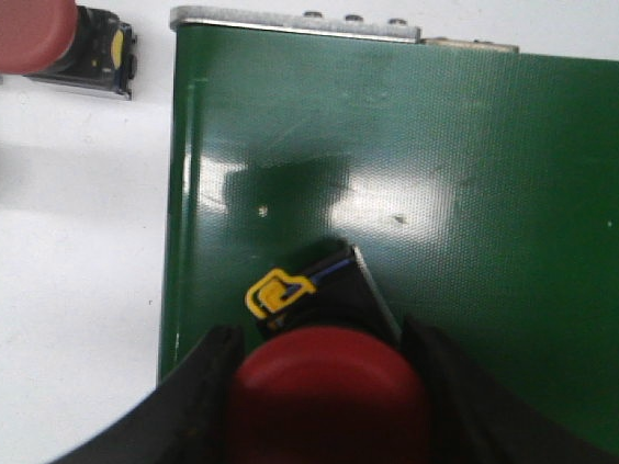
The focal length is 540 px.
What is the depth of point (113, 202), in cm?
24.3
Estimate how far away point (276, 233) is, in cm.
17.8
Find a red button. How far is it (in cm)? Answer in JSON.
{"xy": [327, 410], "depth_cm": 9.7}
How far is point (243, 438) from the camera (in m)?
0.098
